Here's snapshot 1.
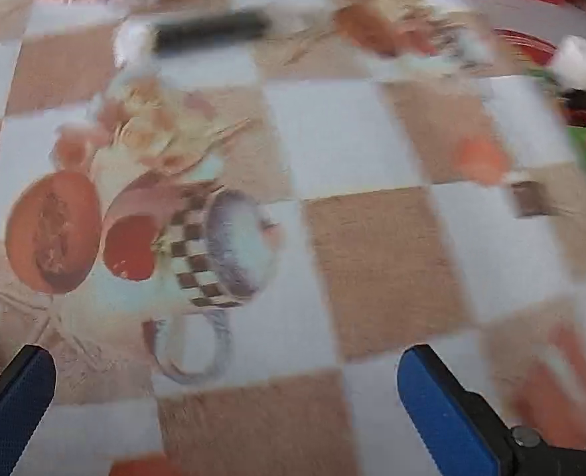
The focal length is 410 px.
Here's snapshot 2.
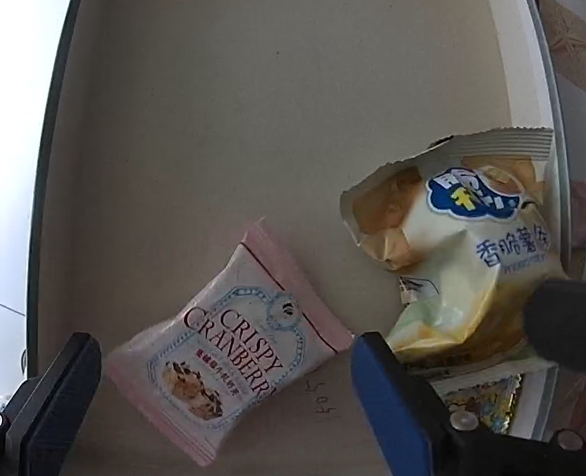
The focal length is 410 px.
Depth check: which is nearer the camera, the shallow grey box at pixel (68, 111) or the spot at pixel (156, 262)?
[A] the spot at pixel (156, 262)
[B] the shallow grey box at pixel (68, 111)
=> B
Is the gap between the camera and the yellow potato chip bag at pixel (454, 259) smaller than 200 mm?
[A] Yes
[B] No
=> A
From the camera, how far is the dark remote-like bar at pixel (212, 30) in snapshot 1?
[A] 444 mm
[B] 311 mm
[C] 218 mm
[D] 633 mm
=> C
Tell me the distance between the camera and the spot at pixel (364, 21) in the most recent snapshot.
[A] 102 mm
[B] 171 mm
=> B
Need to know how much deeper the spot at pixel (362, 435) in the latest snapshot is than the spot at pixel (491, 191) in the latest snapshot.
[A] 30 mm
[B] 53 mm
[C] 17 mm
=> A
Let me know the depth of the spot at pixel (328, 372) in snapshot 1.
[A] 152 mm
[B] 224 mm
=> A
